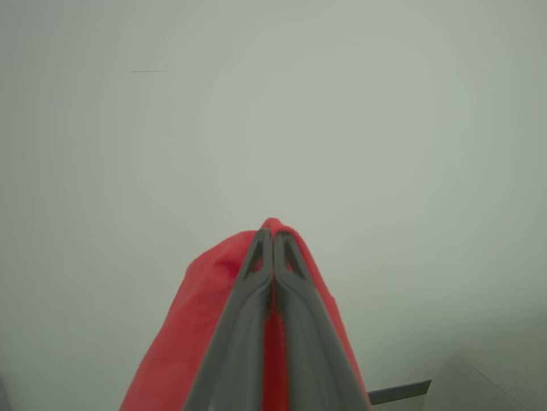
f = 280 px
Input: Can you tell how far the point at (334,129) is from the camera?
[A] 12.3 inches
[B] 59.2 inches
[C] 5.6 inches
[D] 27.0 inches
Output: [D] 27.0 inches
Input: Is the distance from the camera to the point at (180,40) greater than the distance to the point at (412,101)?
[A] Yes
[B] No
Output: [B] No
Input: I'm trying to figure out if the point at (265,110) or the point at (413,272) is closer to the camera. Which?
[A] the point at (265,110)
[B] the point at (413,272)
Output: [A] the point at (265,110)
